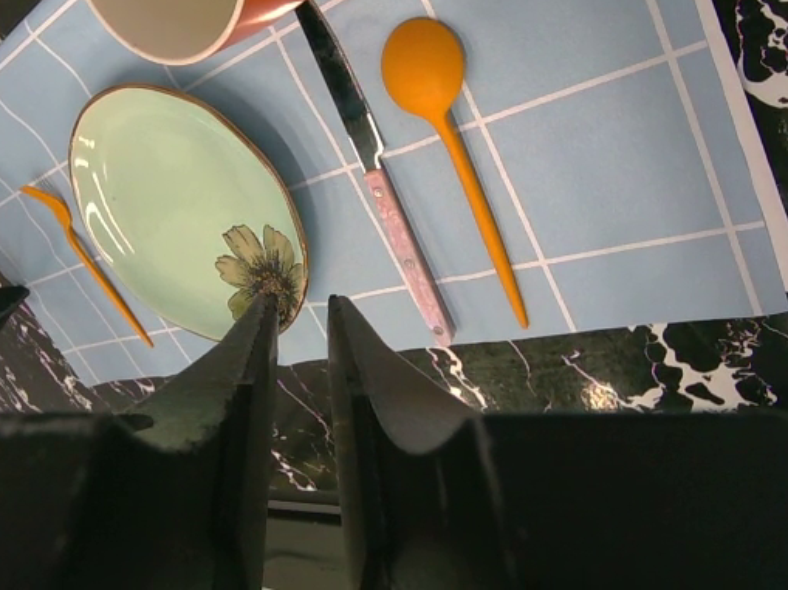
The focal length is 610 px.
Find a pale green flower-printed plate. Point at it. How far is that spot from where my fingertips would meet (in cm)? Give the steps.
Where the fingertips would meet: at (300, 304), depth ≈ 14.9 cm
Pale green flower-printed plate: at (189, 217), depth ≈ 42.3 cm
Forward = object depth − fingertip depth = 42.3 − 14.9 = 27.4 cm
Right of the fingertips ≈ -8.1 cm
Down from the fingertips ≈ -2.5 cm
Distance = √(forward² + right² + down²) = √(27.4² + (-8.1)² + (-2.5)²) = 28.7 cm
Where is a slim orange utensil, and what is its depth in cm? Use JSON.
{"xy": [45, 195], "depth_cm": 50.7}
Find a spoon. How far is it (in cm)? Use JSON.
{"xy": [423, 62], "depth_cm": 27.6}
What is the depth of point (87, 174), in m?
0.444
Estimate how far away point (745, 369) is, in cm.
28.9
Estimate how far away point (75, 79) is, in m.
0.421
